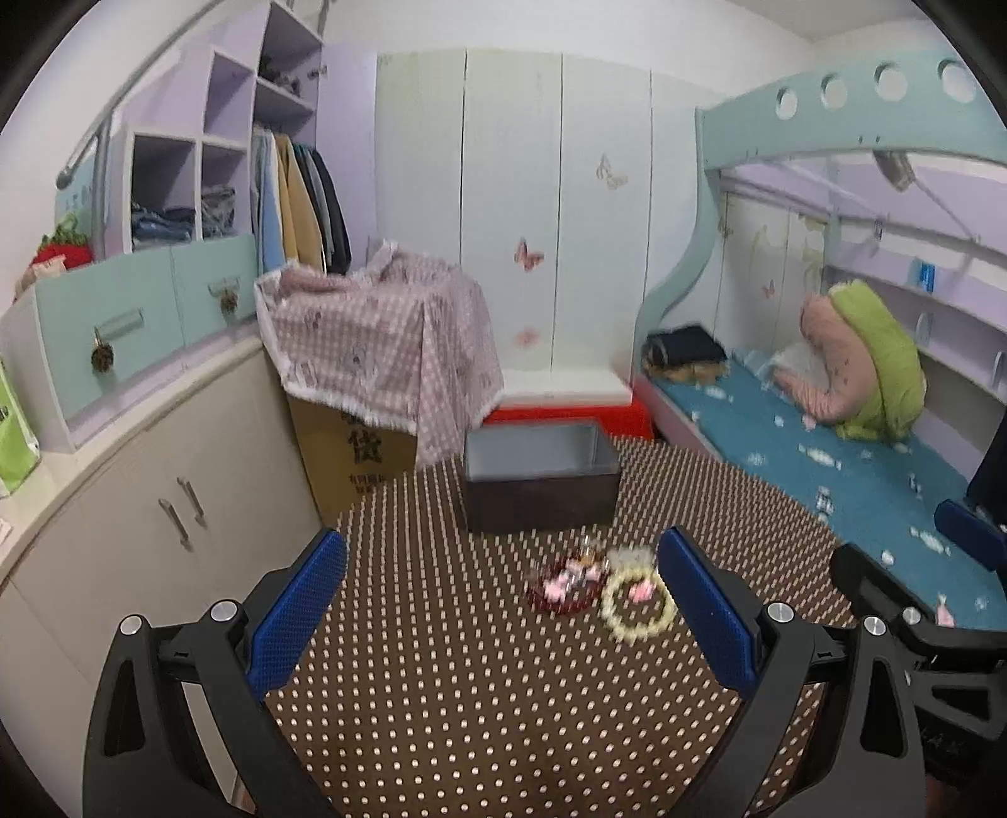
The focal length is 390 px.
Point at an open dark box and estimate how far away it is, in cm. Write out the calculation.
Position in the image: (541, 481)
Endpoints: (463, 479), (620, 475)
Size in the image = √((620 - 463)² + (479 - 475)²) = 157 px
Actual size ≈ 14.0 cm
Depth = focal length · actual size / size in the image = 390 · 14.0 / 157 = 34.8 cm
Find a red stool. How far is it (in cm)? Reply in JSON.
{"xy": [566, 409], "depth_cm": 145.0}
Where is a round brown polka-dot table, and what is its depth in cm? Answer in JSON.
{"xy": [440, 692], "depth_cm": 21.4}
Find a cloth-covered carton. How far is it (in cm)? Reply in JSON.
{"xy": [371, 358], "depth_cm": 88.3}
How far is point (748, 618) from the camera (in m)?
0.063
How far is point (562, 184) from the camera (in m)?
1.381
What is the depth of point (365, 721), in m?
0.187
